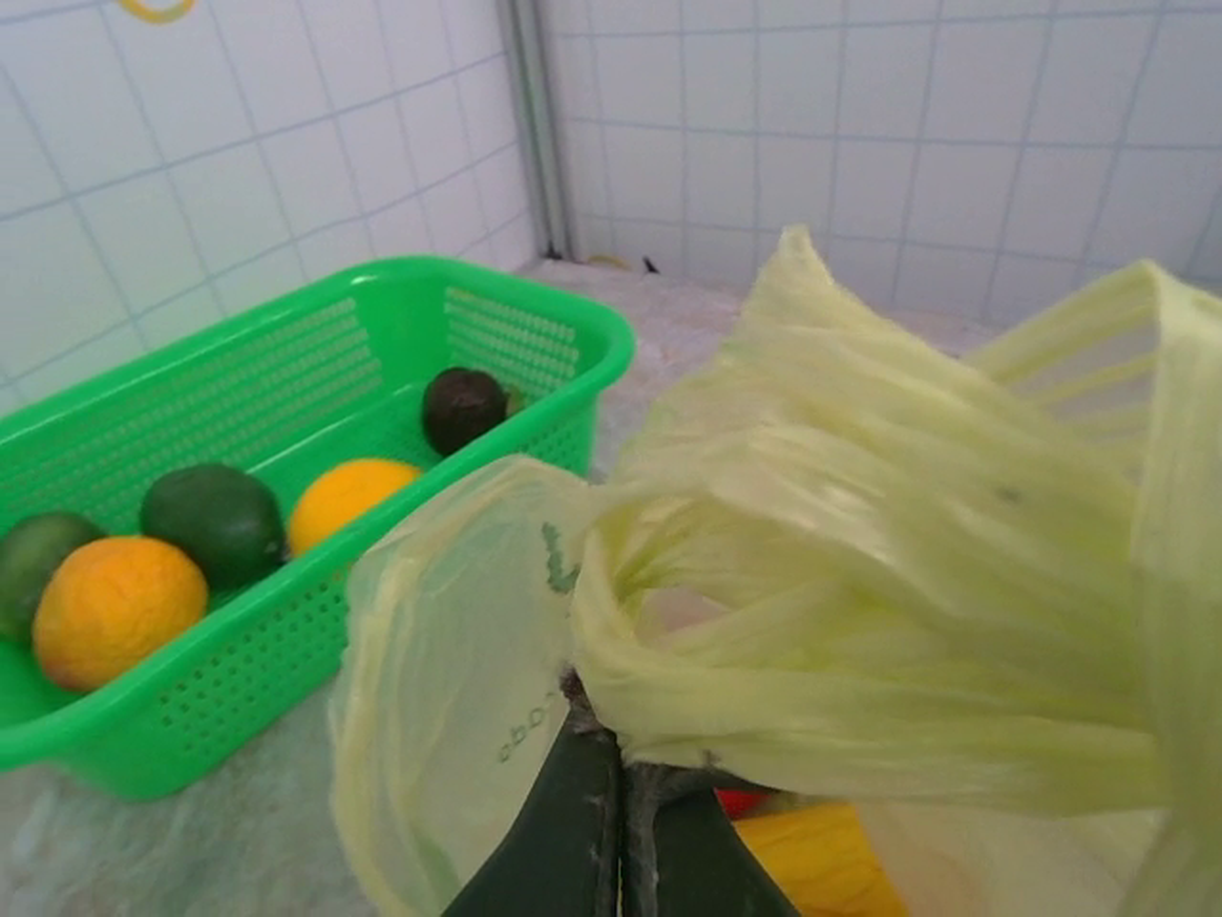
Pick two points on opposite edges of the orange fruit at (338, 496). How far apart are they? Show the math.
Real size ~ 6.6 cm
Edge pixels: (288, 530), (395, 460)
Size in pixels = sqrt((395 - 288)**2 + (530 - 460)**2) = 128 px
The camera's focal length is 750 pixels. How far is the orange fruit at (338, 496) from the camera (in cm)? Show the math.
Depth = focal length * real size / size in pixels = 750 * 6.6 / 128 = 38.7 cm
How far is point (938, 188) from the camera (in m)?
0.624
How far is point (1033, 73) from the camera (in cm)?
54.8
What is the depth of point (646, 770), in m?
0.070
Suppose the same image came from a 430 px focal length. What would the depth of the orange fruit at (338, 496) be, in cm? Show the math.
Depth = focal length * real size / size in pixels = 430 * 6.6 / 128 = 22.2 cm
